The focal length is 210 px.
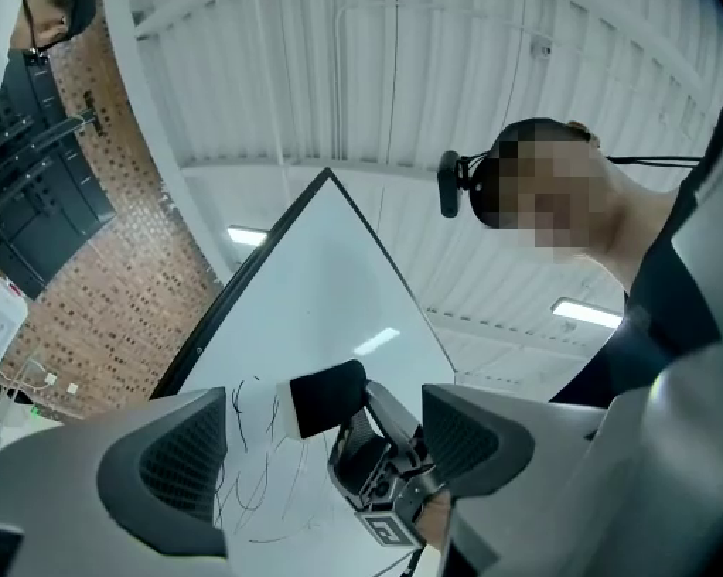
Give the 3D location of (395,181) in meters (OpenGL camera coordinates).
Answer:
(0.262, 0.773, -1.461)

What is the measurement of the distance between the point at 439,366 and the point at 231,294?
0.92m

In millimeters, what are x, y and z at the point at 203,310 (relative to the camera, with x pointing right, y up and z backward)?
(-2188, -323, -2467)

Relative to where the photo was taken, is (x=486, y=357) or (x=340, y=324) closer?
(x=340, y=324)

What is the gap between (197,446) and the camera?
0.05m

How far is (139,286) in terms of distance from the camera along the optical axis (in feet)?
4.84

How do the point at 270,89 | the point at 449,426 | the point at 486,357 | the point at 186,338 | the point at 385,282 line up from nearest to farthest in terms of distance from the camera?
1. the point at 449,426
2. the point at 385,282
3. the point at 270,89
4. the point at 186,338
5. the point at 486,357

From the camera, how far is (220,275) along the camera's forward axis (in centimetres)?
266.3

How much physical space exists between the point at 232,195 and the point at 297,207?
2181 mm

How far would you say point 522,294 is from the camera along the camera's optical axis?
2.22 metres

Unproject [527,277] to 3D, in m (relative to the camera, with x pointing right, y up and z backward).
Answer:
(1.757, 0.102, -2.024)

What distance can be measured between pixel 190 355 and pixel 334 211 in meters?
0.38

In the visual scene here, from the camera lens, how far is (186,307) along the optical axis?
2.16m

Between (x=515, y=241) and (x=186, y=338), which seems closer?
(x=515, y=241)

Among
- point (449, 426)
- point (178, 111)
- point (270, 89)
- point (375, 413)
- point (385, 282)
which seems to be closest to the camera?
point (449, 426)

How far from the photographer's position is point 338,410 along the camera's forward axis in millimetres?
190

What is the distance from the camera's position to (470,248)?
76.63 inches

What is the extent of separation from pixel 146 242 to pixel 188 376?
2.40m

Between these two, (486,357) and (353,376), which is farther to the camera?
(486,357)

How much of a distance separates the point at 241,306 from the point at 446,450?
0.25 metres

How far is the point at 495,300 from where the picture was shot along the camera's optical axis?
7.839ft

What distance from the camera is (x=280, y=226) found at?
0.31 m

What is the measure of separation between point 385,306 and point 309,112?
1.60 m
